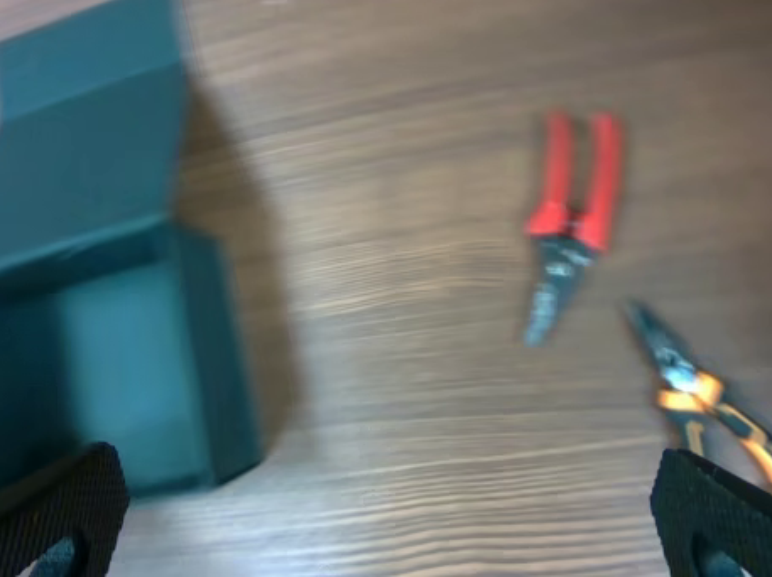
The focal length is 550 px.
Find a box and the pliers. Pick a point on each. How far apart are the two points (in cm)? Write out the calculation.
Box: at (93, 348), depth ≈ 45.1 cm
Pliers: at (570, 231), depth ≈ 38.4 cm
Gap in the image plane ≈ 38.3 cm
Depth gap = 45.1 − 38.4 = 6.7 cm
Straight-line distance = √(gap in the image plane² + depth gap²) = √(38.3² + 6.7²) = 38.9 cm
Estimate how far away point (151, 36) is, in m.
0.475
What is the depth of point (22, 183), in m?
0.429
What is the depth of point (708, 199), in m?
0.380
